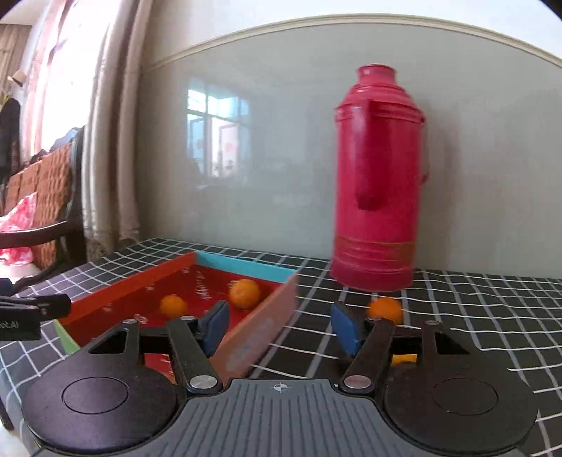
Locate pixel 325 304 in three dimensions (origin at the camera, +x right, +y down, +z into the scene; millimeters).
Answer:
(63, 85, 349)

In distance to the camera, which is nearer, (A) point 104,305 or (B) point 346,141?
(A) point 104,305

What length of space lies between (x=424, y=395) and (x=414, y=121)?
0.388 meters

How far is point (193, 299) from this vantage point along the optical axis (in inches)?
13.84

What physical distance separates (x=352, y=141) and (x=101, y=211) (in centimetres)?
64.7

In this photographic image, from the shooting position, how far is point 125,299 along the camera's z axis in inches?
10.61

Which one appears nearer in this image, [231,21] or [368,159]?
[368,159]

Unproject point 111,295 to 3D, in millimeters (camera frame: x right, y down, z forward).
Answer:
(-190, 60, 250)

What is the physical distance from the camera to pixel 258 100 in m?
0.537

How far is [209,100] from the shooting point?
0.582m

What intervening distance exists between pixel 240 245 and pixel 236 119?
30.5cm

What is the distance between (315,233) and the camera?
55.4cm

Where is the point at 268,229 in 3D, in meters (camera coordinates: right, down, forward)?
(-0.024, -0.030, 0.593)

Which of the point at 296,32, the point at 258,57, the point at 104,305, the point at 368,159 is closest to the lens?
the point at 104,305

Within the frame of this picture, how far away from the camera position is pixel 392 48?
1.318 ft

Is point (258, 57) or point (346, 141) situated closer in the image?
point (346, 141)

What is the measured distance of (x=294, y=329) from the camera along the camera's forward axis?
0.960 feet

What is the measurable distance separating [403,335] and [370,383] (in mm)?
33

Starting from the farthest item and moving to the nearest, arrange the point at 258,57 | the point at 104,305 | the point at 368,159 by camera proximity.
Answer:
the point at 258,57, the point at 368,159, the point at 104,305

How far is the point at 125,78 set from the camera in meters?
0.544

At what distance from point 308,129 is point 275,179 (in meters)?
0.129

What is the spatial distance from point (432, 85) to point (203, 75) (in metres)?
0.553

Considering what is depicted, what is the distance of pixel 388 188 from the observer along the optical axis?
344 mm
